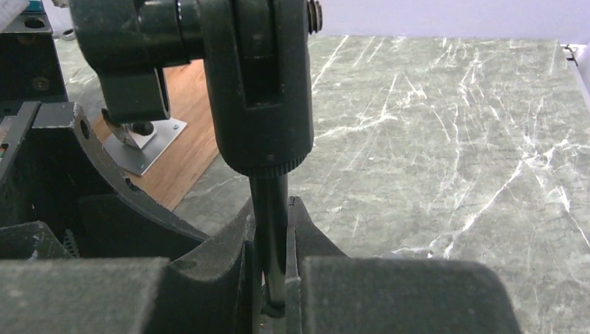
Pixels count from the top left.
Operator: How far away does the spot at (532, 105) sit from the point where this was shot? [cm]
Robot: about 44.2 cm
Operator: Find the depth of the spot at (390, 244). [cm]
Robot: about 35.2 cm
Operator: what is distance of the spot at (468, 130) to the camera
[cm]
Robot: about 42.9 cm
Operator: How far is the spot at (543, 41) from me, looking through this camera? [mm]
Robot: about 515 mm
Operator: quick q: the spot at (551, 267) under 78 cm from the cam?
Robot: yes
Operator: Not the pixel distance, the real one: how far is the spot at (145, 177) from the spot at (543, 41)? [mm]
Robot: about 622 mm
